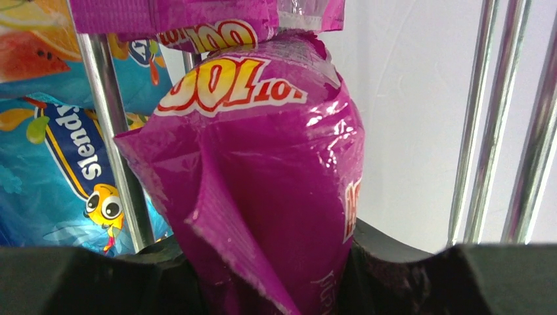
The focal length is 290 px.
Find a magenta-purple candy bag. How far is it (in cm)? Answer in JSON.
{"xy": [244, 152], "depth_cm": 6.5}
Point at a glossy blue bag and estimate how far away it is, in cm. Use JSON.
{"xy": [60, 207], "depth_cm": 20.4}
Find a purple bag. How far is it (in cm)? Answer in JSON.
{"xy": [198, 26], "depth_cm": 10.3}
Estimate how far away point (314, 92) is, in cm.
6.8
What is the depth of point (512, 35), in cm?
14.6
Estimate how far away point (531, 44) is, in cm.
28.3
